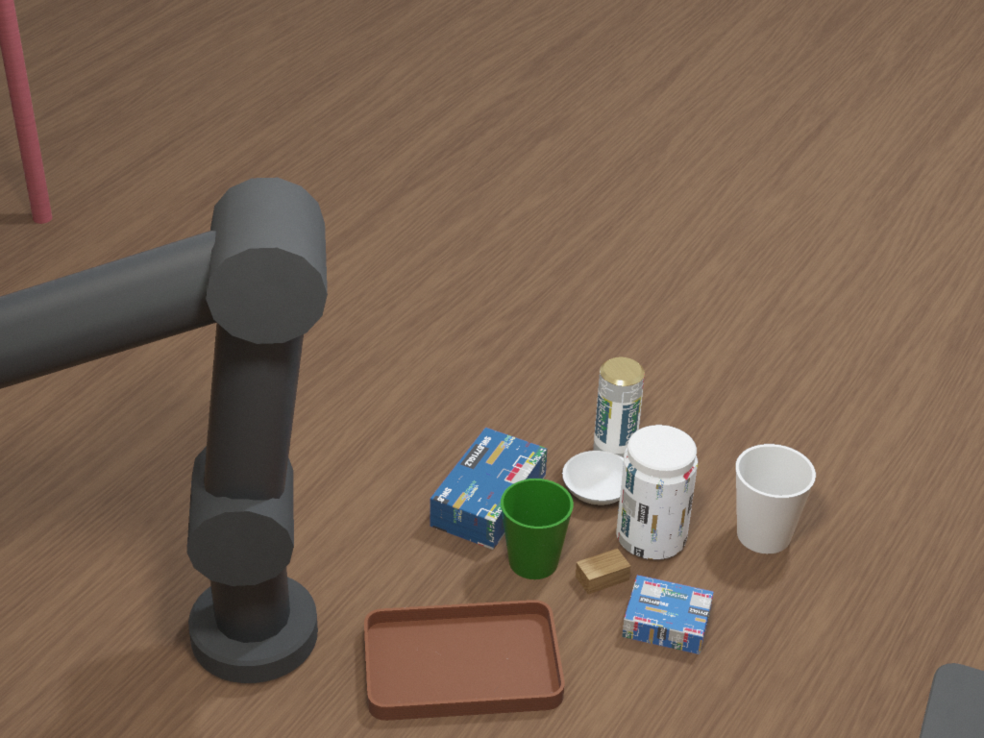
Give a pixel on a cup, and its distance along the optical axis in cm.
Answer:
[767,512], 177.4 cm

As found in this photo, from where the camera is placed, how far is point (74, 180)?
242.0cm

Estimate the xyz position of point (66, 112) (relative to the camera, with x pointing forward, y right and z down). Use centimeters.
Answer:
(258.0, -69.2, -41.7)

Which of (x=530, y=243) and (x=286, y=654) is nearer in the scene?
(x=286, y=654)

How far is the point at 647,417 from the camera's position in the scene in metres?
2.012

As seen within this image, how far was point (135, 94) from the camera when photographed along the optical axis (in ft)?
8.635

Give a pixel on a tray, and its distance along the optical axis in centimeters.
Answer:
(462,660), 168.6 centimeters

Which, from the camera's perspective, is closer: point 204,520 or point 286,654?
point 204,520

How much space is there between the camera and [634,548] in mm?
1805

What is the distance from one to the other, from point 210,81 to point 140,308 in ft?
4.505

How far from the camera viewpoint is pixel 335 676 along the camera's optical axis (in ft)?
5.475

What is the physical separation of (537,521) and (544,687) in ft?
0.715

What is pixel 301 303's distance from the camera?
137.2 centimetres

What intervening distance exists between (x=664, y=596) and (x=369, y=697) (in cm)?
34.4

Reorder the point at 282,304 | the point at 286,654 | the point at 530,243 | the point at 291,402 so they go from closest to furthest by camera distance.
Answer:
the point at 282,304 < the point at 291,402 < the point at 286,654 < the point at 530,243

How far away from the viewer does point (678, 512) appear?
1769mm

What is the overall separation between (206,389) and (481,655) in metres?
0.568

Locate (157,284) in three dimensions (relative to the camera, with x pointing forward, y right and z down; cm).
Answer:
(137.8, -29.1, -7.3)

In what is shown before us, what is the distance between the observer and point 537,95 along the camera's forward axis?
2661 millimetres
